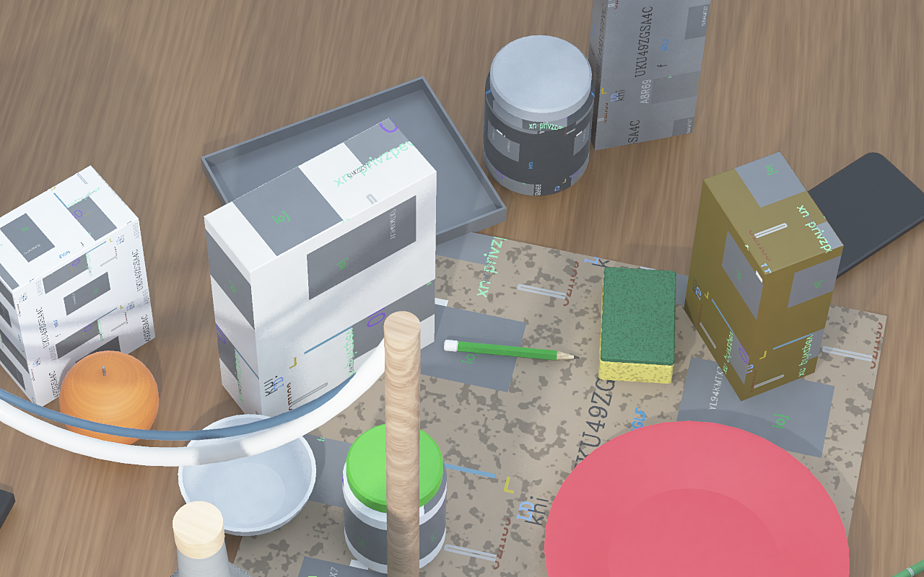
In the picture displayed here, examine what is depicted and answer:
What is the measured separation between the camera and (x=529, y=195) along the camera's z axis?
2073mm

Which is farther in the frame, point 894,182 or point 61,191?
point 894,182

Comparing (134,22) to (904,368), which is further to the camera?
(134,22)

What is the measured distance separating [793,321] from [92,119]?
60.7 cm

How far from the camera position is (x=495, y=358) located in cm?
197.9

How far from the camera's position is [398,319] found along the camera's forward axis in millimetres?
1477

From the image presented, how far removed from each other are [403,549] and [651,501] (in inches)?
11.75

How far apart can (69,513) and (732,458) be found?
1.604 feet

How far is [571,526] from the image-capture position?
187.5 cm

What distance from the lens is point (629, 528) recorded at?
1.889 meters

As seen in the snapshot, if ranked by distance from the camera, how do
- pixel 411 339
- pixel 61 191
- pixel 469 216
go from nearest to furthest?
pixel 411 339 → pixel 61 191 → pixel 469 216

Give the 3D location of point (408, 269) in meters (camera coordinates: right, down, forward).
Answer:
(-0.039, -0.014, 1.885)

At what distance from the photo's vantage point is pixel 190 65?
214.7 centimetres

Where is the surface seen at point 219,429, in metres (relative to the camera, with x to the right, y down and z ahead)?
(-0.154, 0.090, 1.646)

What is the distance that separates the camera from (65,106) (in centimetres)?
211.9

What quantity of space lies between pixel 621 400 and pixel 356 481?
10.12 inches

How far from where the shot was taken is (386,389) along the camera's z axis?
4.986 feet
